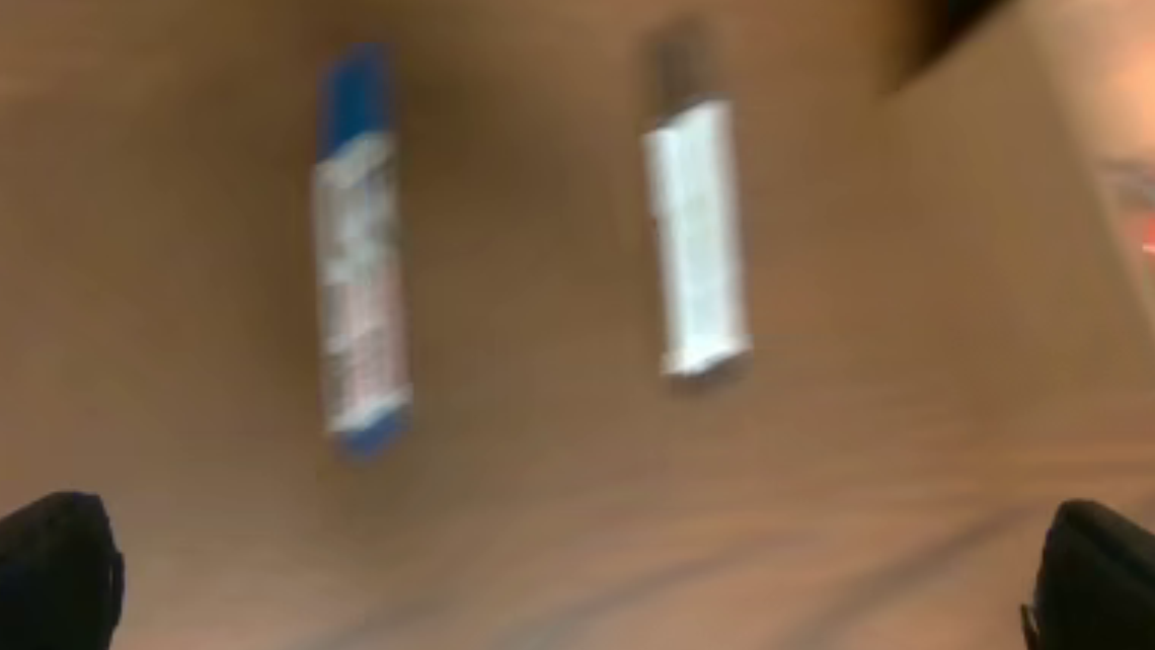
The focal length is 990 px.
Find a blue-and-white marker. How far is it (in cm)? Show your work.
Pixel: (366, 381)
Edges: (348, 57), (370, 454)
Size in pixels = √((370 − 348)² + (454 − 57)²) = 398 px
Physical size ≈ 14.3 cm
Distance = focal length × physical size ÷ size in pixels = 990 × 14.3 ÷ 398 = 35.6 cm
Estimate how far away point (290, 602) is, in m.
0.311
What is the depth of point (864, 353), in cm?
36.4
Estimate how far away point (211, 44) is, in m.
0.363
